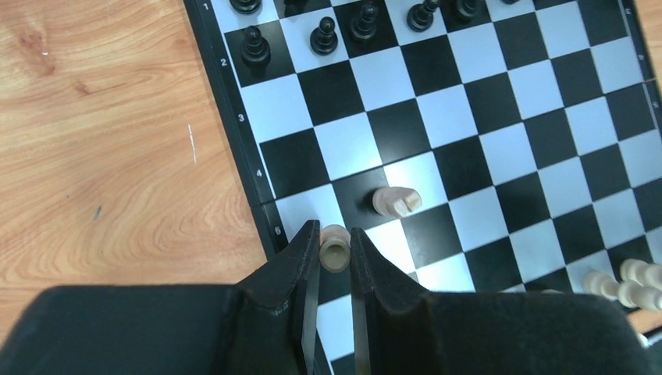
(1) Tell which is farther away: the spot at pixel (x=30, y=260) or the spot at pixel (x=601, y=163). Tell me briefly.
Solution: The spot at pixel (x=601, y=163), by depth.
(2) Are the camera and the spot at pixel (x=55, y=262) more than 0.1 m apart? Reply YES or NO.
Solution: YES.
(3) Range to the spot at pixel (x=229, y=251)? Round it. Tell me briefly.
Solution: Maybe 0.20 m.
(4) How much is the distance from the spot at pixel (x=229, y=251) to the spot at pixel (x=601, y=163)? Round it. Tell me briefly.
Solution: roughly 0.24 m
(5) What's the z-distance of the spot at pixel (x=279, y=30) from the camera? Round it. Answer in a sentence.
Solution: That's 0.19 m.
(6) Judging from the image, how far is the spot at pixel (x=55, y=262) from the spot at pixel (x=98, y=257)? Round it. Tell me briefly.
Solution: Estimated: 0.02 m.
